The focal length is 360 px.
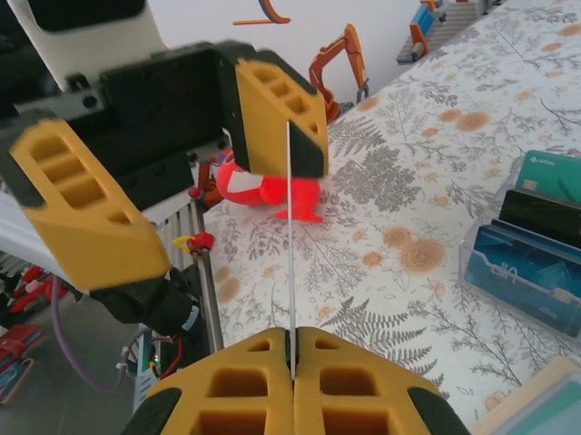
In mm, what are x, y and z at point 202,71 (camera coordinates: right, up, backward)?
(-43, 71, -173)

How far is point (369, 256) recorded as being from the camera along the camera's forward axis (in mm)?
416

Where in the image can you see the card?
(290, 236)

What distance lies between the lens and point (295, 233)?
20.32 inches

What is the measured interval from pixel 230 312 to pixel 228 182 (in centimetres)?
19.7

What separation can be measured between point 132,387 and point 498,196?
49.4 cm

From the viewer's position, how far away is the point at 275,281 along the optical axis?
0.47m

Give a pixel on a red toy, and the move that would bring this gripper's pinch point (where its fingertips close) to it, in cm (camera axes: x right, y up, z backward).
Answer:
(264, 186), offset (-4.1, 8.0, -44.3)

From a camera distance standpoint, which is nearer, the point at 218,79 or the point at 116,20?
the point at 116,20

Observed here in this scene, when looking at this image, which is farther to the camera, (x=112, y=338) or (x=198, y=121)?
(x=112, y=338)

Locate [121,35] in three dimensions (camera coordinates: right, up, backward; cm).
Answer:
(-7.2, 7.6, -14.9)

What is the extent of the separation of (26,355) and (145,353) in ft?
1.14

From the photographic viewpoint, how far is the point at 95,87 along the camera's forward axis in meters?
0.15

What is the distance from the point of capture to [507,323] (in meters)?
0.29

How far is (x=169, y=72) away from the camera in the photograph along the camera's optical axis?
0.16 m

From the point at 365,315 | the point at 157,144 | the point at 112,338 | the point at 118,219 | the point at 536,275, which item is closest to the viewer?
the point at 118,219

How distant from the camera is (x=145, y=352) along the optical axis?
19.90 inches

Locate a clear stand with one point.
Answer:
(522, 263)

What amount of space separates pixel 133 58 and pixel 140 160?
0.152 feet

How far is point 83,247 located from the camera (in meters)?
0.11
